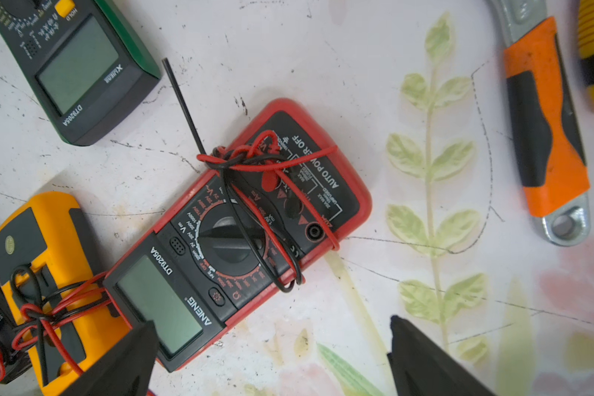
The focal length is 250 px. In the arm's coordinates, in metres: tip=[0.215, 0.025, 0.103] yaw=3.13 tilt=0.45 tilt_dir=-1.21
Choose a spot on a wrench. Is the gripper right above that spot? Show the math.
Wrench: pixel (544, 123)
Where the gripper would land: (287, 276)
Gap right in the picture: about 0.142 m
Gap up in the picture: about 0.086 m
Picture right, in the arm's axes = (cos(yaw), sin(yaw)) = (cos(3.13), sin(3.13)) = (-1.000, 0.012)
Picture up, in the arm's axes = (-sin(yaw), cos(yaw)) = (-0.012, -1.000)
Move = gap right * picture right + gap up * picture up = 0.142 * (-1.000, 0.012) + 0.086 * (-0.012, -1.000) = (-0.143, -0.084) m
Goal = tip + move = (0.215, 0.025) + (-0.143, -0.084) = (0.072, -0.059) m
Distance to move = sqrt((-0.143)^2 + (-0.084)^2) = 0.166 m
Lined up (within 0.02 m)? 0.166 >= 0.02, so no
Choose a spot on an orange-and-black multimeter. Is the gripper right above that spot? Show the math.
Orange-and-black multimeter: pixel (42, 244)
Where the gripper would land: (287, 276)
Gap right in the picture: about -0.178 m
Gap up in the picture: about 0.010 m
Picture right, in the arm's axes = (cos(yaw), sin(yaw)) = (cos(3.13), sin(3.13)) = (-1.000, 0.012)
Picture up, in the arm's axes = (-sin(yaw), cos(yaw)) = (-0.012, -1.000)
Move = gap right * picture right + gap up * picture up = -0.178 * (-1.000, 0.012) + 0.010 * (-0.012, -1.000) = (0.178, -0.012) m
Goal = tip + move = (0.215, 0.025) + (0.178, -0.012) = (0.393, 0.013) m
Distance to move = sqrt(0.178^2 + (-0.012)^2) = 0.178 m
Lined up (within 0.02 m)? 0.178 >= 0.02, so no
